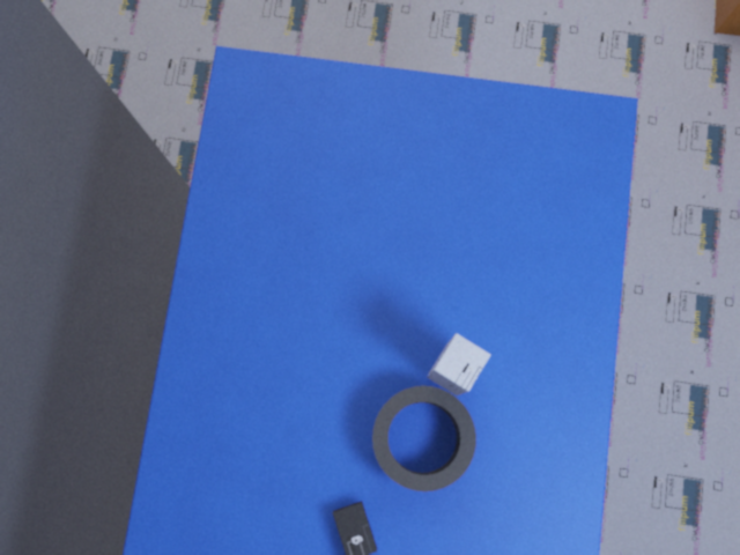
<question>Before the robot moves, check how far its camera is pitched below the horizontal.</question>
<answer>80°</answer>
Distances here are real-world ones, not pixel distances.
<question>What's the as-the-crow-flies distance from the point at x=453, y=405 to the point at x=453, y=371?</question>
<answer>8.4 centimeters</answer>
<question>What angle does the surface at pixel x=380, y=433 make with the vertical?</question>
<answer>90°</answer>
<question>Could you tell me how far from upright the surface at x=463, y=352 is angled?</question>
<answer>90°</answer>
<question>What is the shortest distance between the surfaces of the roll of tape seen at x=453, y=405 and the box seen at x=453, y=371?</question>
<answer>0.5 centimeters</answer>
